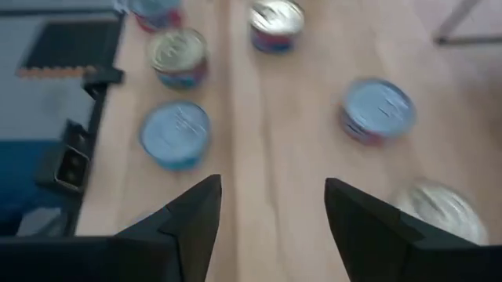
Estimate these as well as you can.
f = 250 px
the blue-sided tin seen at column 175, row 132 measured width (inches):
3.3
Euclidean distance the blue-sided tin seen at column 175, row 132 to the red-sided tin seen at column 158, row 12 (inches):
8.7
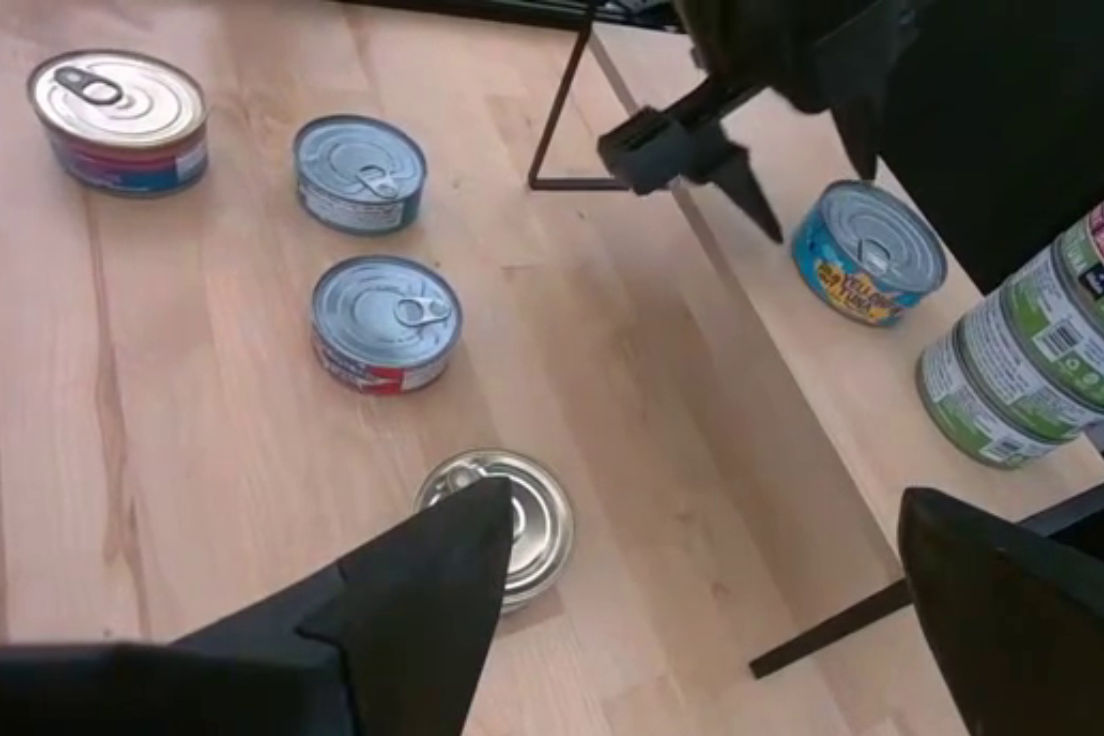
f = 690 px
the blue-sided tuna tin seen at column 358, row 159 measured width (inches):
3.2
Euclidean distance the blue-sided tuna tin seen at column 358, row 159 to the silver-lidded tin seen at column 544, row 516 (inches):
11.3
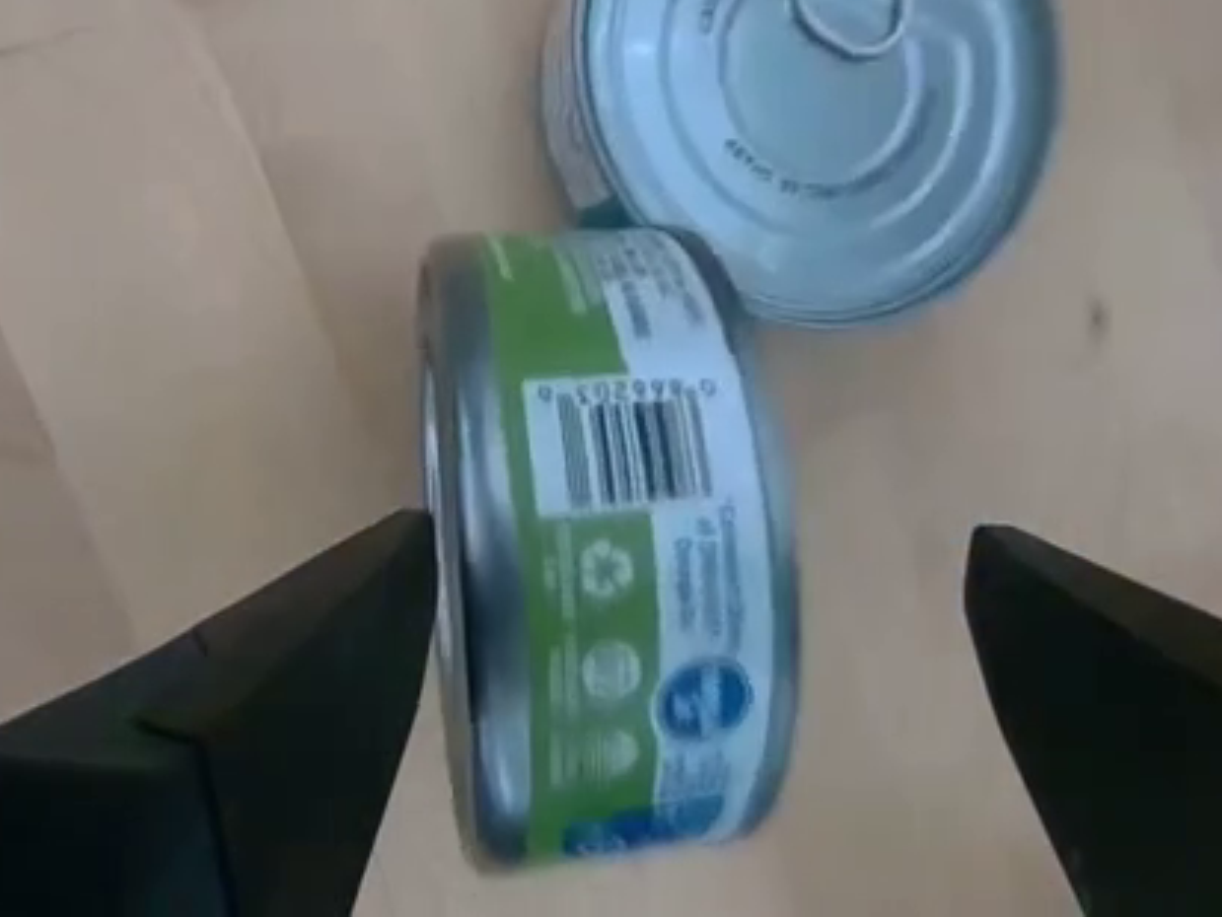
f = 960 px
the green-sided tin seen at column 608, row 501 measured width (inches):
1.4
